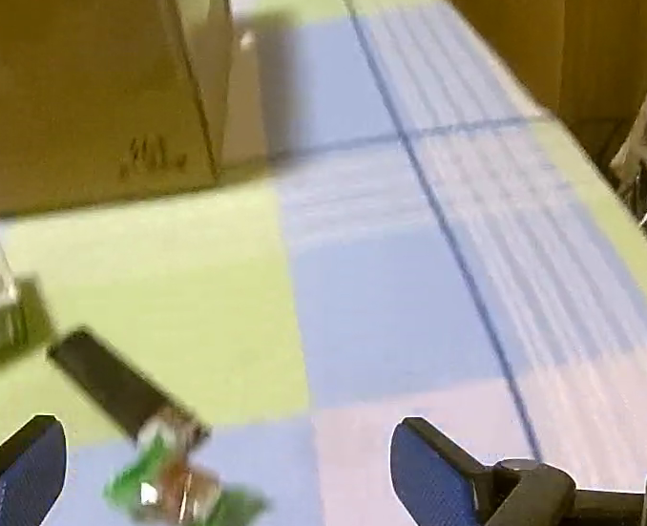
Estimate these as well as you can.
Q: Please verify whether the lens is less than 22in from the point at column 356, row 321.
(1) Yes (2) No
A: 1
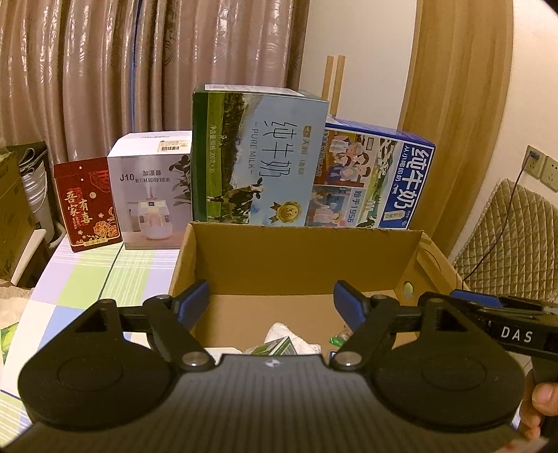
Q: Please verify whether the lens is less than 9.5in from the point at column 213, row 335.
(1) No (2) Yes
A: 1
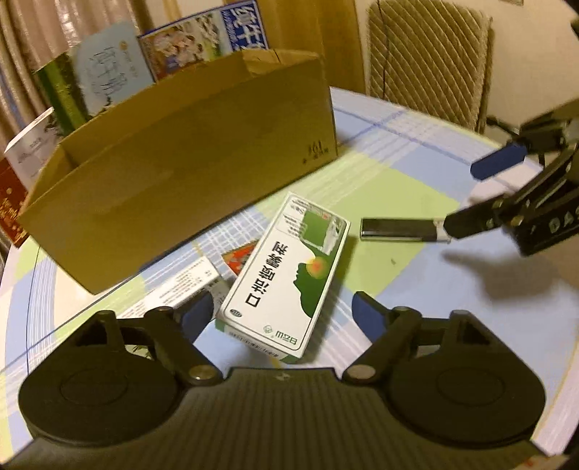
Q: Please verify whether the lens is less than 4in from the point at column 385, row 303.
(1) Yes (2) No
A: 2
